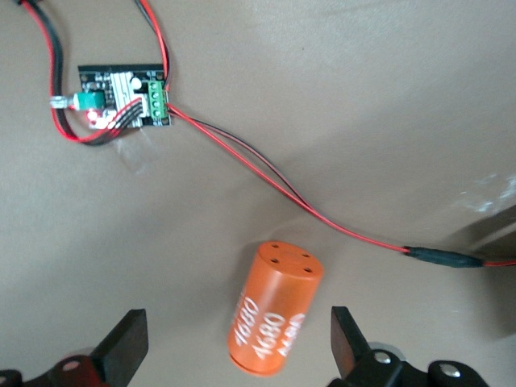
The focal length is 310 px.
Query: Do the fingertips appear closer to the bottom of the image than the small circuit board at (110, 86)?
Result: yes
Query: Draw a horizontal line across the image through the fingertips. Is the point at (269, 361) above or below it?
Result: below
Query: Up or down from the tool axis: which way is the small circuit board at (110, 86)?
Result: up
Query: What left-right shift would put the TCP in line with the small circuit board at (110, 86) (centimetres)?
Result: 7.6 cm to the left
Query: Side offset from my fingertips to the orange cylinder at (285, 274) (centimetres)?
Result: 2.5 cm to the right
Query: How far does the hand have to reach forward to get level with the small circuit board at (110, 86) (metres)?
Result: 0.024 m
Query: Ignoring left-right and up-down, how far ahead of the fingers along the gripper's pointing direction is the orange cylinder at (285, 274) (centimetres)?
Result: 2.5 cm
